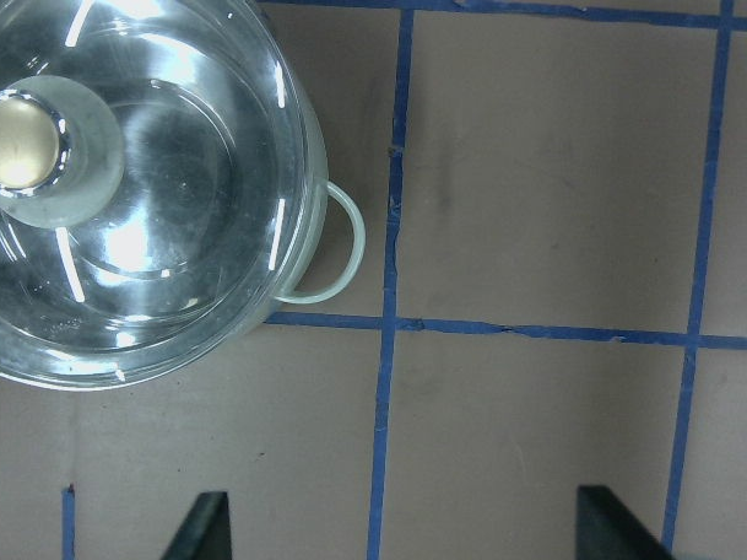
After rotating the image 360 degrees, is the lid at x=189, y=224 on the right or left of the beige knob? Format: JSON
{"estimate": "right"}
If the camera had to face the lid squarely, which way would it rotate, right or left? Format: JSON
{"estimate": "left"}
Sorting by position in the frame with the highest in the image listed first, which of the beige knob or the lid comes first? Format: JSON
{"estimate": "the beige knob"}
Should someone push the beige knob leftward, as the camera sees it, to bring it within the gripper's reach? Format: JSON
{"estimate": "no"}
